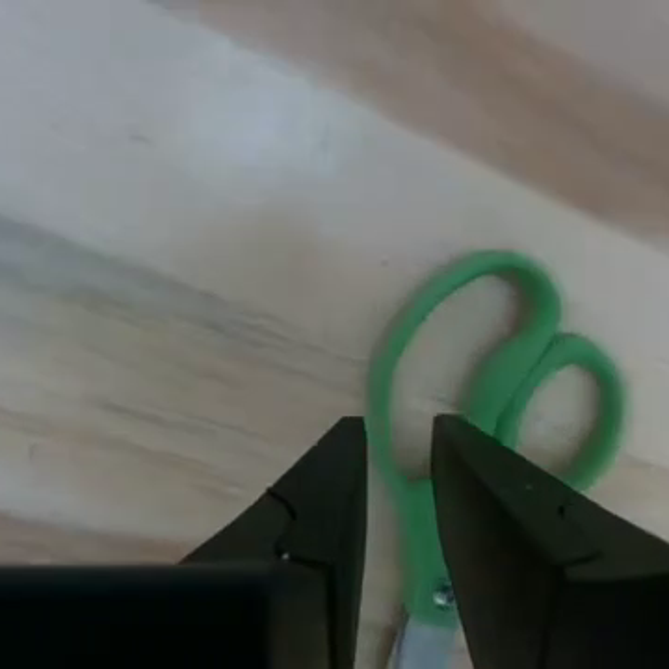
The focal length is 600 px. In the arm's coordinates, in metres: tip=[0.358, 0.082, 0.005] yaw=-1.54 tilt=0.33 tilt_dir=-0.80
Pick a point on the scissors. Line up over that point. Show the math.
Scissors: pixel (498, 372)
Where the gripper would land: (383, 424)
Error right in the picture ≈ 0.024 m
Error up in the picture ≈ 0.010 m
Picture right, in the arm's axes = (cos(yaw), sin(yaw)) = (cos(-1.54), sin(-1.54)) = (0.031, -1.000)
Picture up, in the arm's axes = (-sin(yaw), cos(yaw)) = (1.000, 0.031)
Move = error right × picture right + error up × picture up = 0.024 × (0.031, -1.000) + 0.010 × (1.000, 0.031) = (0.011, -0.024) m
Target = tip + move = (0.358, 0.082) + (0.011, -0.024) = (0.369, 0.058) m
Length of the move = √(0.011² + (-0.024)²) = 0.026 m
Already lined up (within 0.02 m)? 0.026 ≥ 0.02, so no
